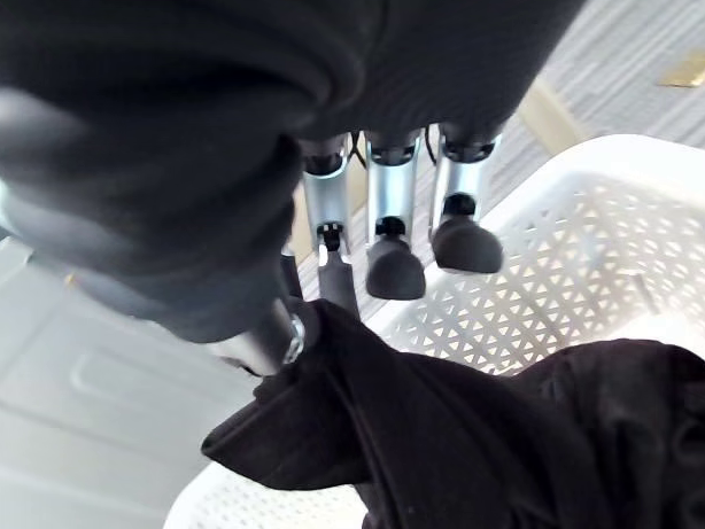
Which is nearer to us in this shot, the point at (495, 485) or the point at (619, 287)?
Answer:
The point at (495, 485).
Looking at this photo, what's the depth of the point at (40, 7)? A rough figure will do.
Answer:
0.03 metres.
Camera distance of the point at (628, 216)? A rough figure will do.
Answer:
0.21 metres.
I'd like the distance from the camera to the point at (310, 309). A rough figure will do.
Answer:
0.11 metres.
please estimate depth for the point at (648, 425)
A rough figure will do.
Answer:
0.11 metres.
